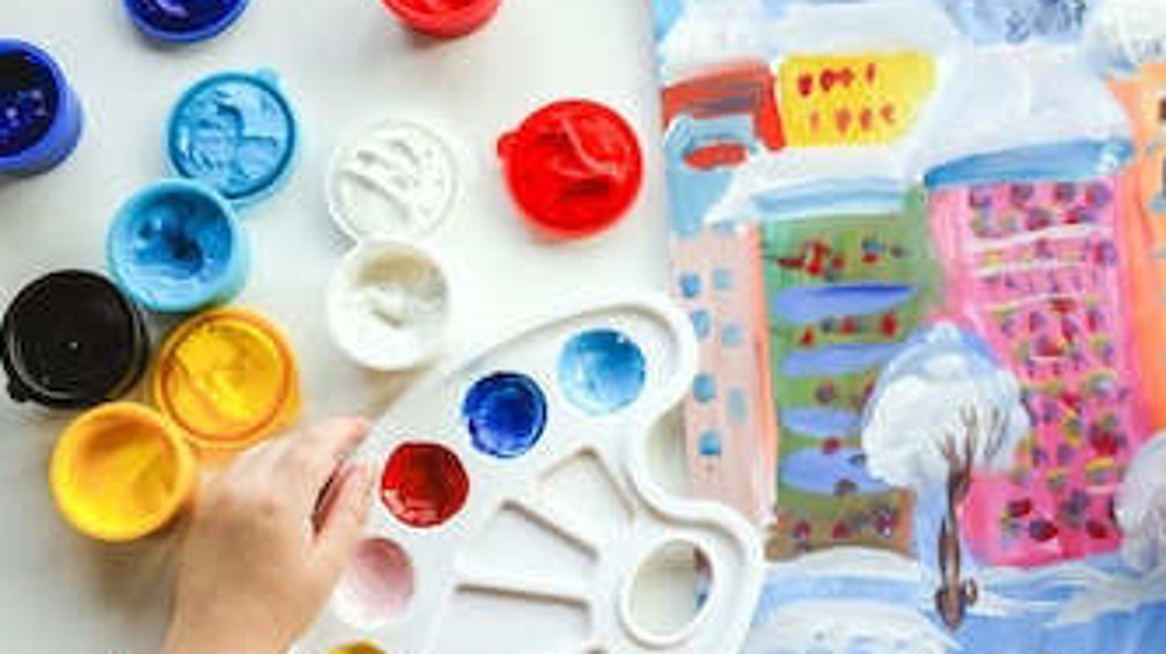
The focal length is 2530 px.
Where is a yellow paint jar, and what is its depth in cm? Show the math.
Pixel: (124, 473)
Opposite edges: (50, 463), (197, 484)
Span in pixels = sqrt((197 - 50)^2 + (484 - 463)^2) = 148 px
Actual span: about 5.3 cm
Depth = focal length * actual span / span in pixels = 2530 * 5.3 / 148 = 90.6 cm
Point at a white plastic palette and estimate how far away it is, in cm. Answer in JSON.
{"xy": [523, 589], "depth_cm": 89.4}
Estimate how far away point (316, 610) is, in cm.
87.6
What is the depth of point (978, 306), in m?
0.92
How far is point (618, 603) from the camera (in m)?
0.89
